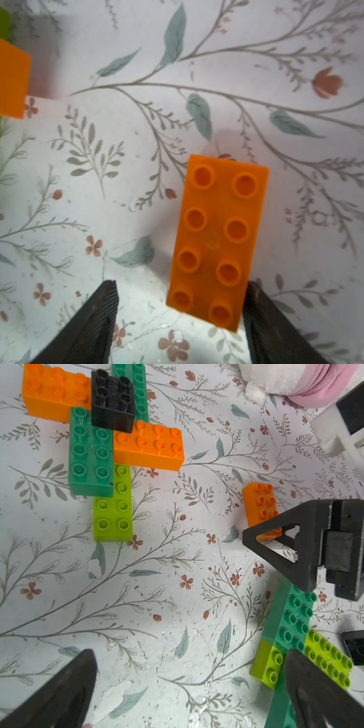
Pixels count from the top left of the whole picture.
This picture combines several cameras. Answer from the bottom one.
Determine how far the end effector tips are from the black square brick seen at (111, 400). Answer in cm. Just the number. 18.7
